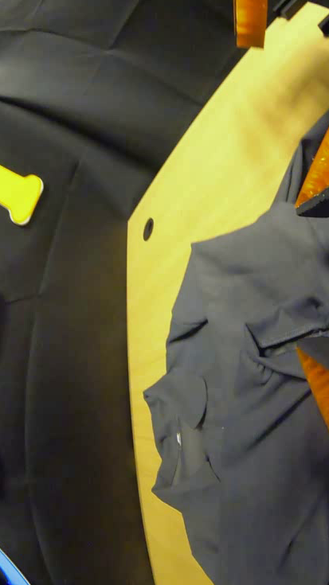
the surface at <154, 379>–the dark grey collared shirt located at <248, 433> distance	23.4 cm.
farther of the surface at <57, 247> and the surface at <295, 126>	The surface at <57, 247>.
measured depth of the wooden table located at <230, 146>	31.2 cm.
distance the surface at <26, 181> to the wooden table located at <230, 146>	49.6 cm.
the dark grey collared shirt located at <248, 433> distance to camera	21.7 cm.
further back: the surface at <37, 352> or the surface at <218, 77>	The surface at <218, 77>.
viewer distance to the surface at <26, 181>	46.3 cm.
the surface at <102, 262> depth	57.3 cm.
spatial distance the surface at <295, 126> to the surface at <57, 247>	51.5 cm.
